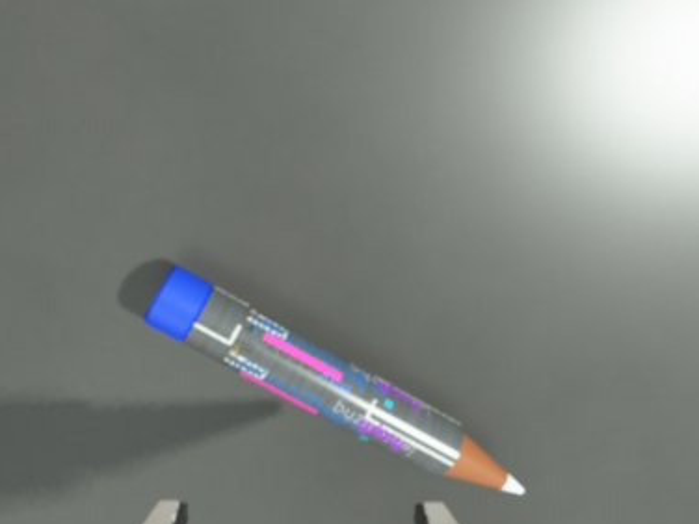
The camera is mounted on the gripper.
* **the marker at (318, 379) distance from viewpoint:** 7 inches
* **farther from lens, point (38, 84) or point (145, 344):** point (145, 344)
* **true distance the marker at (318, 379) to point (145, 344):** 2 inches
* **depth to point (60, 73):** 6 inches
* **distance from camera to point (276, 132):** 6 inches
* **spatial distance point (38, 84) to point (315, 359):** 4 inches
* **viewer distance to point (326, 170):** 7 inches
